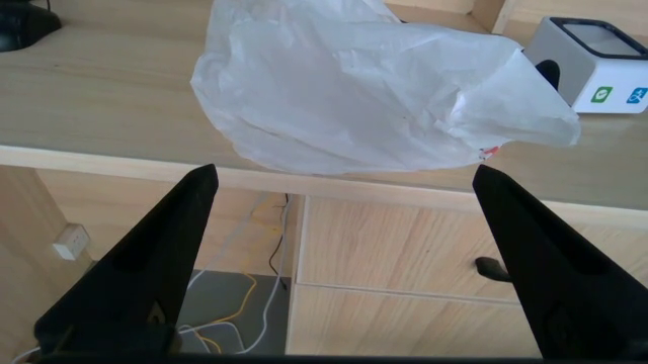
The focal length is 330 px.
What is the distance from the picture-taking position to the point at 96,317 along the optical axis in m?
0.07

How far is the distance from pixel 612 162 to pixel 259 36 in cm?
32.5

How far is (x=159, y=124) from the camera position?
270mm

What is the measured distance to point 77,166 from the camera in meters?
0.25

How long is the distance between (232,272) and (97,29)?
97.3 centimetres

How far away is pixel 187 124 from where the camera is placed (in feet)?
0.89

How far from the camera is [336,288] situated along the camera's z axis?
36.5cm

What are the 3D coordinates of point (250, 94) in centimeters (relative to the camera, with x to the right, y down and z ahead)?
(-4.1, -5.1, 18.3)

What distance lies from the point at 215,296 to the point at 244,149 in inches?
43.56

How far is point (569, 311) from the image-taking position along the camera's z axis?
8.1 centimetres

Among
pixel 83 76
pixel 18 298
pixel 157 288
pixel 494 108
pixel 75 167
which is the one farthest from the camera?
pixel 18 298

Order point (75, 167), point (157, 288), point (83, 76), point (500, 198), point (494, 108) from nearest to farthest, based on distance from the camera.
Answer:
point (157, 288) < point (500, 198) < point (494, 108) < point (75, 167) < point (83, 76)

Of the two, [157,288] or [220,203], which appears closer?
[157,288]

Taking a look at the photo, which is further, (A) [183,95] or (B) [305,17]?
(A) [183,95]

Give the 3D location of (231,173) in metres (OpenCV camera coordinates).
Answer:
(-0.063, -0.010, 0.223)

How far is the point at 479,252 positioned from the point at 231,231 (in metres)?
0.88

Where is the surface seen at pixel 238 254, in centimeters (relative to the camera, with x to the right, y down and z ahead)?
(-30.1, 22.6, 114.7)

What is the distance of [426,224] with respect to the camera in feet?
0.94

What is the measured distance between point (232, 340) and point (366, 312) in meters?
0.85

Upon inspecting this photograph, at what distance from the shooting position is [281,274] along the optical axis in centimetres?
119.5

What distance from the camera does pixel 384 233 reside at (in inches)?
11.68

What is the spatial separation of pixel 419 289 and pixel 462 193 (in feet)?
0.52

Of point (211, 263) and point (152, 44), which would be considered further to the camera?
point (211, 263)
